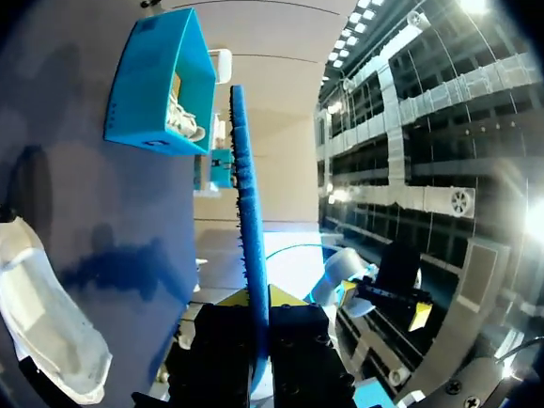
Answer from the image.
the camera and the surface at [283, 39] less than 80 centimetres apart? Nope.
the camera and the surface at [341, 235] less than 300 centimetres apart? Nope.
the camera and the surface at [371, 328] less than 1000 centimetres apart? Yep.
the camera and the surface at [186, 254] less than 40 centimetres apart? Nope.
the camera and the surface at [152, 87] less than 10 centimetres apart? Nope.
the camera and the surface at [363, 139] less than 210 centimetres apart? Nope.
